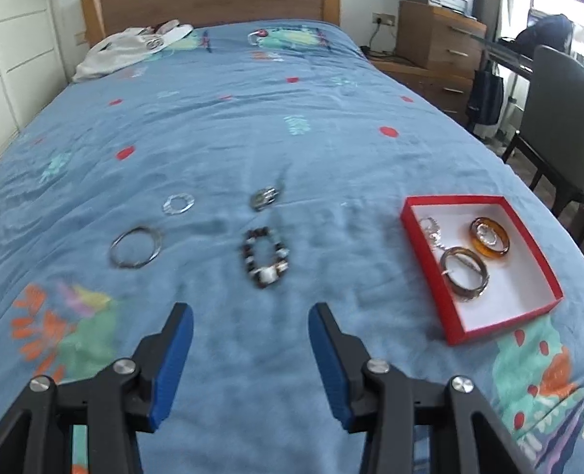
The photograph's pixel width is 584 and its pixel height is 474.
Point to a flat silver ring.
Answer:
(179,203)

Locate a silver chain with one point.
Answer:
(431, 232)

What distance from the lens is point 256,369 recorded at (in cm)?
26.0

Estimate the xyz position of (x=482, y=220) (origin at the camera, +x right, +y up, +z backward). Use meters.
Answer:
(0.304, 0.024, -0.399)

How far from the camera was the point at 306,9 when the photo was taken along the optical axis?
140.3 cm

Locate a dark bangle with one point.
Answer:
(464, 277)

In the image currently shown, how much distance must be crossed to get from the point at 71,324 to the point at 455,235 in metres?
0.52

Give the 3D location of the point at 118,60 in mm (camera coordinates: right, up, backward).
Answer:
(-769, 819, -1012)

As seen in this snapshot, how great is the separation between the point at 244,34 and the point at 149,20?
2.179 ft

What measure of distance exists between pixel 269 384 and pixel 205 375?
0.06 meters

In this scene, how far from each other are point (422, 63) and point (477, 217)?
1.57 metres

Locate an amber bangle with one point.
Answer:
(490, 237)

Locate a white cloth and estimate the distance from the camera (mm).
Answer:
[129, 47], 1034 mm

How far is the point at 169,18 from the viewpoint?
1.27m

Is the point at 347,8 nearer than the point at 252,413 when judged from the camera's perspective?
No

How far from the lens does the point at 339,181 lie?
17.74 inches

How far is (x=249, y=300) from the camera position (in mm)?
308

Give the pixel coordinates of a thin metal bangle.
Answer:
[135, 245]

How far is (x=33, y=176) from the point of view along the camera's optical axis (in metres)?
0.45

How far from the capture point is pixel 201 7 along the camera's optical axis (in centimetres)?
127.0

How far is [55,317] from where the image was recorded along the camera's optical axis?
0.26 m

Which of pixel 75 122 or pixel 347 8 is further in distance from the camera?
pixel 347 8

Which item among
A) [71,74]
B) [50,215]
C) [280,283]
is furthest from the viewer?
[71,74]
